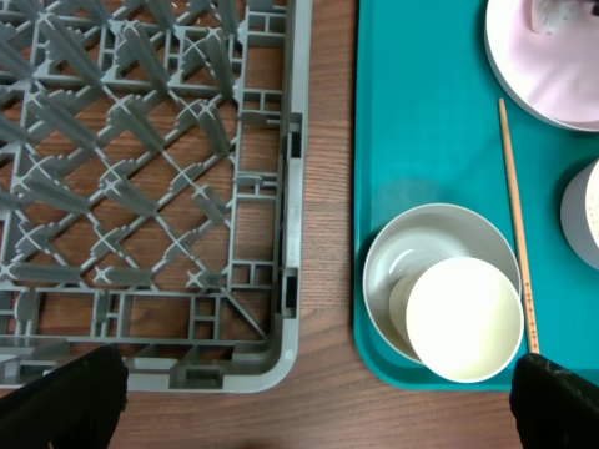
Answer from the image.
Say the depth of pixel x=408, y=241. (Unit: mm) A rough figure will do. 331
What's the distance from my viewpoint to pixel x=503, y=203? (Unit: mm) A rough figure will do. 350
How far away from the viewer does pixel x=383, y=67 sit? (Unit: mm) A rough figure will do. 364
What's the length of the vector from pixel x=280, y=226 to pixel x=383, y=67? (Unit: mm) A rough figure will do. 175
So how far away from us is pixel x=235, y=242 in this picture? (Unit: mm) A rough figure will do. 334
What's the distance from my viewpoint to pixel x=280, y=226? (Unit: mm) A rough figure will do. 324
Looking at this photo, what's the depth of pixel x=95, y=216? (Unit: mm) A rough figure will do. 329
Compute the depth of pixel x=28, y=146 in camera coordinates. (Unit: mm) A rough figure will do. 328
